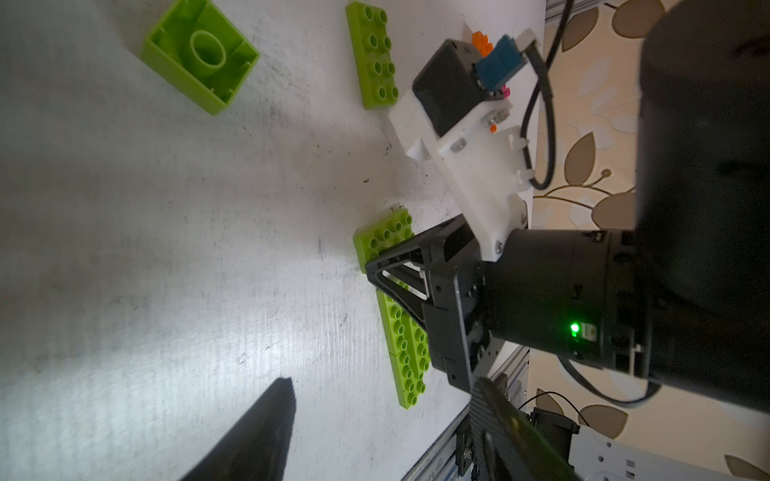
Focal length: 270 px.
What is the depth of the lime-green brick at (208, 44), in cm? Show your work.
Physical span ≈ 3.5 cm
Edges: (175, 86), (228, 20)
Span in the image = √((228 − 175)² + (86 − 20)²) = 85 px
Distance from the camera = focal length × physical span / span in the image = 270 × 3.5 / 85 = 11.1 cm
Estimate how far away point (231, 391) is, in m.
0.150
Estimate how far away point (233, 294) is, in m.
0.147
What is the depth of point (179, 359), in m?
0.130
